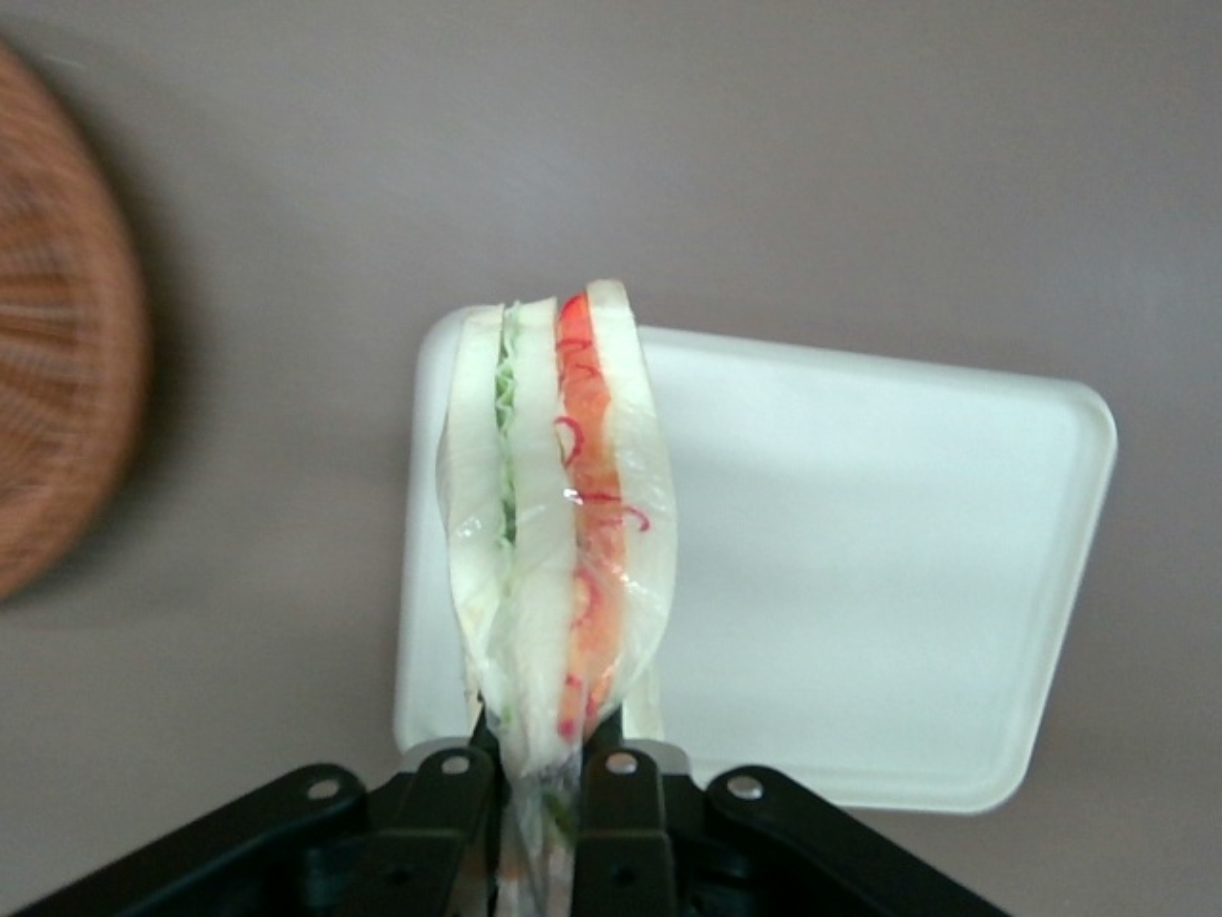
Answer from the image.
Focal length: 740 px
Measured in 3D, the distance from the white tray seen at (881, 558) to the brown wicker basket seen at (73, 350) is 422 mm.
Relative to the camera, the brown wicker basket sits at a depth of 345 mm.
